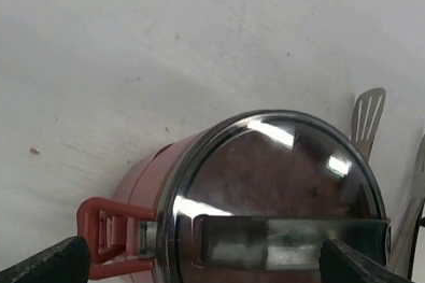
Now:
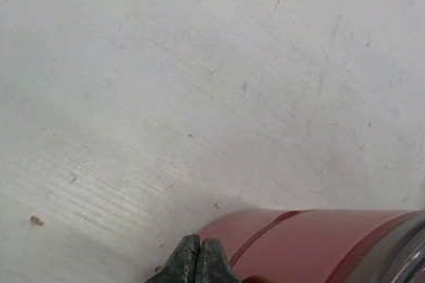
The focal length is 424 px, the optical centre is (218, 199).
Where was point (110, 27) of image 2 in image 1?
[65, 6]
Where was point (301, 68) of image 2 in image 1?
[222, 15]
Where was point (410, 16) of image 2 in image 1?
out of view
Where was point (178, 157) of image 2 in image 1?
[131, 96]
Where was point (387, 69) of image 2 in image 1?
[299, 6]
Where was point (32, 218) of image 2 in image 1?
[31, 150]
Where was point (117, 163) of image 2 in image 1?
[86, 105]
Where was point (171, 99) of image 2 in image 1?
[120, 53]
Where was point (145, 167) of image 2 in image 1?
[108, 106]
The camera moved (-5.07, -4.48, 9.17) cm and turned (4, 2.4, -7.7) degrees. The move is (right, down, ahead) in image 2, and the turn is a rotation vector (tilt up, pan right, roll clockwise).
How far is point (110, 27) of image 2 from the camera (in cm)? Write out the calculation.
Same point in image 1: (65, 6)
Lens distortion: small
Corrected for the turn = (65, 6) rotated by (-4, -2.4, 7.7) degrees = (75, 19)
Parallax in x = 75 - 110 = -35 px
Pixels from centre = 75 - 218 = -143 px
Depth = (focal length × move right - pixels from centre × move ahead) / parallax = (424 × (-5.07) - (-143) × 9.17) / (-35) = (-2149.68 - (-1311.31)) / (-35) = -838.37 / (-35) = 24.0 cm
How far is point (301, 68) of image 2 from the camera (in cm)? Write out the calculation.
Same point in image 1: (222, 15)
Lens distortion: small
Corrected for the turn = (222, 15) rotated by (-4, -2.4, 7.7) degrees = (226, 50)
Parallax in x = 226 - 301 = -75 px
Pixels from centre = 226 - 218 = 8 px
Depth = (focal length × move right - pixels from centre × move ahead) / parallax = (424 × (-5.07) - 8 × 9.17) / (-75) = (-2149.68 - 73.36) / (-75) = -2223.04 / (-75) = 29.6 cm
